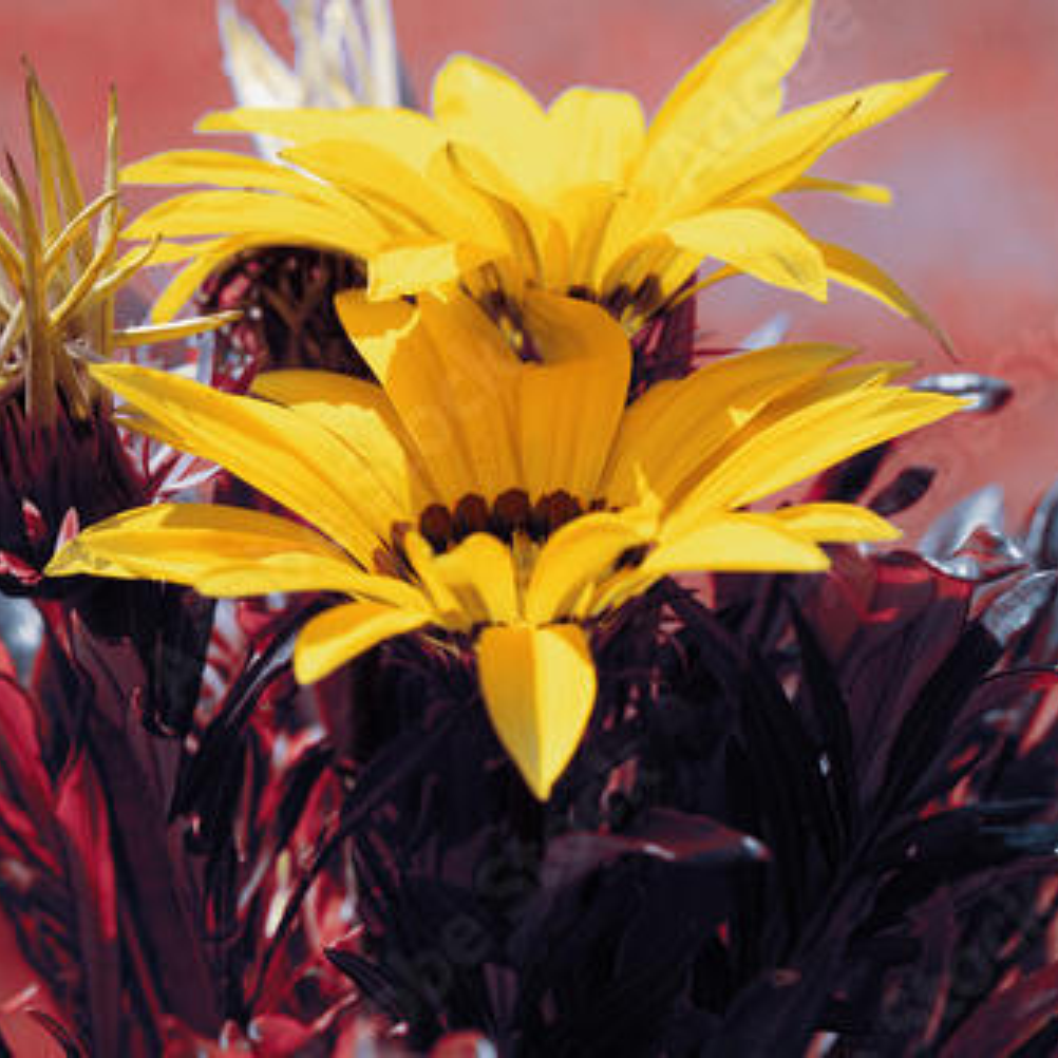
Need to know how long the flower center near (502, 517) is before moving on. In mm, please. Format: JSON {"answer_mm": 17}
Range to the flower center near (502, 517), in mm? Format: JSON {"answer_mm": 202}
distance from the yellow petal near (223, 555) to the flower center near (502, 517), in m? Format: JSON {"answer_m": 0.033}
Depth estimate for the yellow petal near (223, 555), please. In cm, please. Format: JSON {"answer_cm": 17.8}
